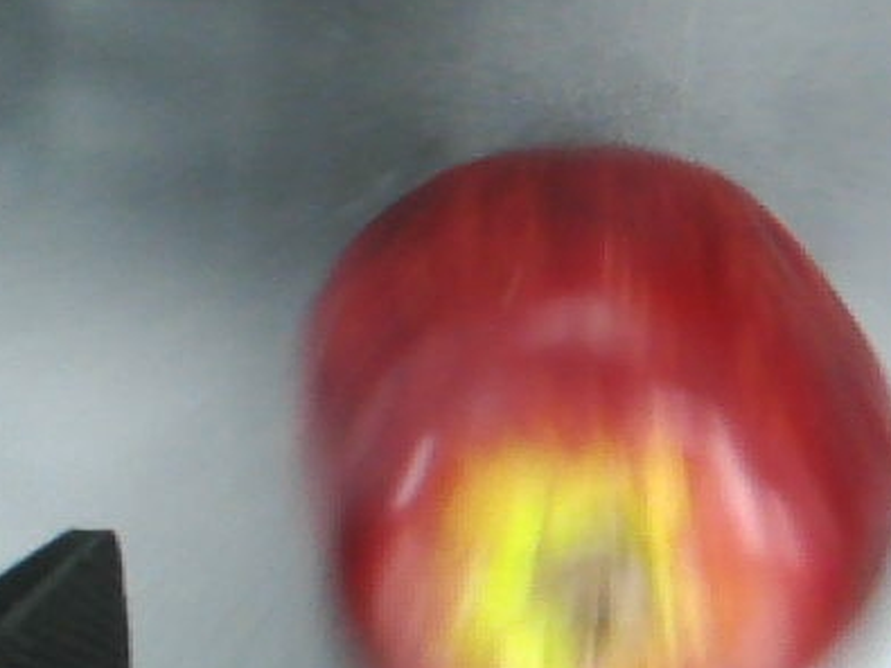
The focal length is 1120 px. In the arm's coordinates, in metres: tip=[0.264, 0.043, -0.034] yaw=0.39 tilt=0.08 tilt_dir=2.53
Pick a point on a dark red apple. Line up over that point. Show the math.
Dark red apple: at (607, 452)
Where the gripper would land: (529, 608)
Offset right in the image ≈ 0.007 m
Offset up in the image ≈ 0.018 m
Image right, in the arm's axes = (cos(yaw), sin(yaw)) = (cos(0.39), sin(0.39)) = (0.925, 0.380)
Image up, in the arm's axes = (-sin(yaw), cos(yaw)) = (-0.380, 0.925)
Move = offset right · image right + offset up · image up = 0.007 · (0.925, 0.380) + 0.018 · (-0.380, 0.925) = (0.000, 0.019) m
New position = tip + move = (0.264, 0.043) + (0.000, 0.019) = (0.264, 0.062) m
Distance to move = √(0.000² + 0.019²) = 0.019 m
Lined up before the move (within 0.02 m)? 0.019 < 0.02, so yes
